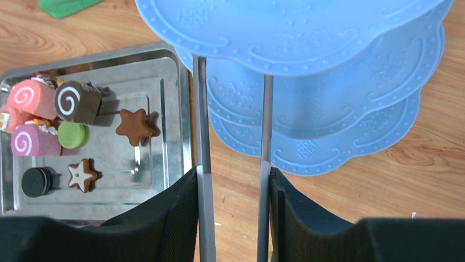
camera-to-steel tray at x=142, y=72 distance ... 36 centimetres.
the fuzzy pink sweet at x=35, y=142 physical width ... 4 centimetres.
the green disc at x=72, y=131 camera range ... 38 centimetres.
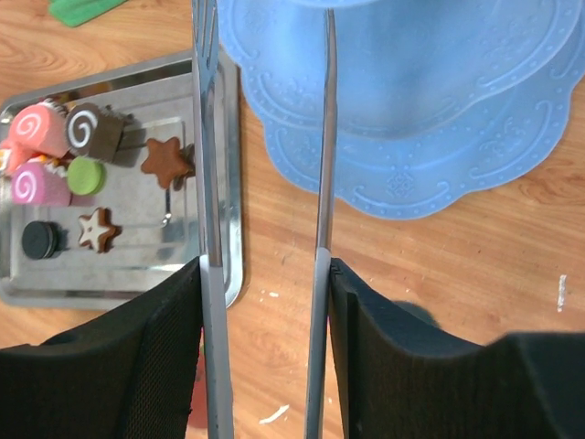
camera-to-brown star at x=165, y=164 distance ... 38 centimetres.
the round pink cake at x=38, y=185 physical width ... 6 centimetres.
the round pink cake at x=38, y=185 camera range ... 42 centimetres.
